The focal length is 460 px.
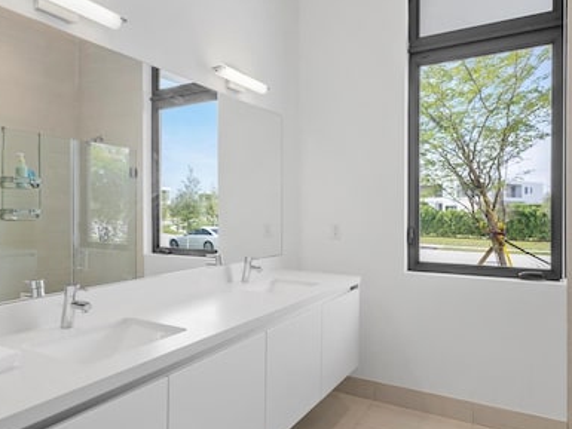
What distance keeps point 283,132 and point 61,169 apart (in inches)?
69.0

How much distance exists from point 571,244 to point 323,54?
1.85 meters

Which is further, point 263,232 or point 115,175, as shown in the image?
point 263,232

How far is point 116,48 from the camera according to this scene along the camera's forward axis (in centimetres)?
177

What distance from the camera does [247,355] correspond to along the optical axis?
5.43 ft

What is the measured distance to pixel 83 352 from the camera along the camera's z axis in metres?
1.43

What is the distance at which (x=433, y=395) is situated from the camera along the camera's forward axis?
2852 mm

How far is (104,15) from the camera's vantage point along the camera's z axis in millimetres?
1628

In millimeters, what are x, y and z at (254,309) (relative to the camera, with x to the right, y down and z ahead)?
(-133, 384, 1852)

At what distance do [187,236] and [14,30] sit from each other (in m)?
1.12

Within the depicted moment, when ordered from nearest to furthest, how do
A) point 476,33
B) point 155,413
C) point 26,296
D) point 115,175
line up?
point 155,413 < point 26,296 < point 115,175 < point 476,33

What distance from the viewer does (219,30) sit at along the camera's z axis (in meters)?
2.43

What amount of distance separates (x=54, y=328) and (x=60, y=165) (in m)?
0.56

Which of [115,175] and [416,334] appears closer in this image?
[115,175]

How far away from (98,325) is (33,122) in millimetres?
724

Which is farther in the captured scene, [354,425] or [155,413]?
[354,425]

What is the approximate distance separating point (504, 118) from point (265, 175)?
1415mm

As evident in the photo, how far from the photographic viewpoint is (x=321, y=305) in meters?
2.32

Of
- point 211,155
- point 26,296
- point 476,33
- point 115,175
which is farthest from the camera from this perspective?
point 476,33

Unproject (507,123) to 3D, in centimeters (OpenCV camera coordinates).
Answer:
(125, -52, 278)

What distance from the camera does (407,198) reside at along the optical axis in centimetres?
299

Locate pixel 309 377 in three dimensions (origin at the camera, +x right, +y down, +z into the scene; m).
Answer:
(0.10, 0.77, 2.18)

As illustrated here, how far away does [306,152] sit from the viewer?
3.23 metres
